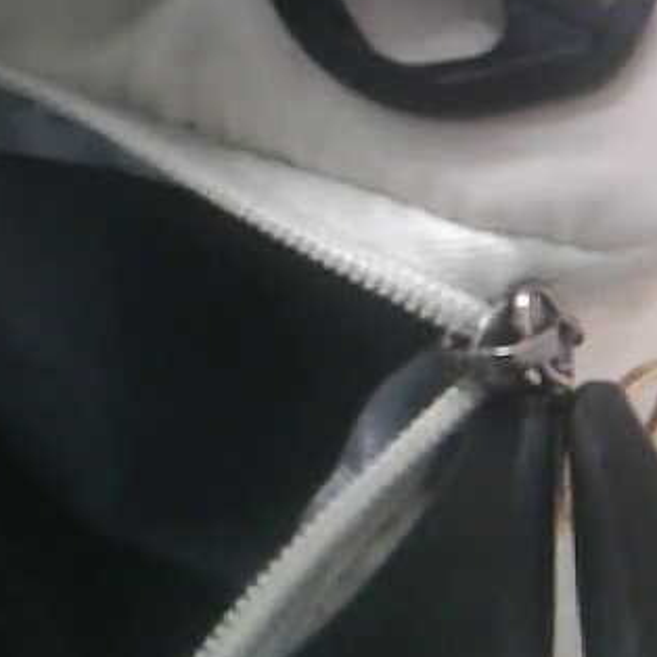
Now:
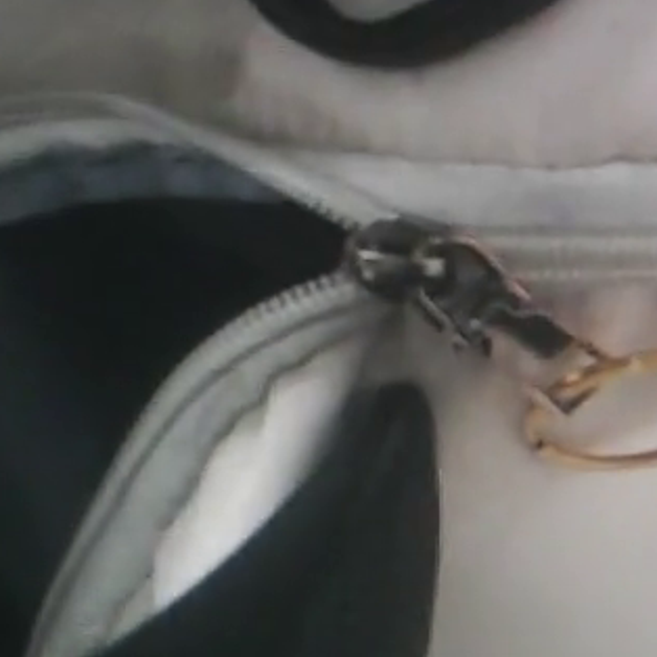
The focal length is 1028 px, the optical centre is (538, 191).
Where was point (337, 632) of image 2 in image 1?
on the gripper
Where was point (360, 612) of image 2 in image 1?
on the gripper
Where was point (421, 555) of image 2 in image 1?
on the gripper
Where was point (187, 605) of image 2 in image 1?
on the gripper
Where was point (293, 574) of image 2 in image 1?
on the gripper
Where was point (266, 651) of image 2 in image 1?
on the gripper
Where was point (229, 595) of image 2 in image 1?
on the gripper
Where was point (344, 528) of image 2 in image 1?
on the gripper
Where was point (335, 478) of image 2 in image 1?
on the gripper
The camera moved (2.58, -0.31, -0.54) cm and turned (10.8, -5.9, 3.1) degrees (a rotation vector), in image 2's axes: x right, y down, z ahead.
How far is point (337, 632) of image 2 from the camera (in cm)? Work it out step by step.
Match in image 1: it moves with the camera, so can't triangulate
Estimated depth: about 7.6 cm
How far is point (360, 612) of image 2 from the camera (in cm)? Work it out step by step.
Match in image 1: it moves with the camera, so can't triangulate
Estimated depth: about 8.4 cm
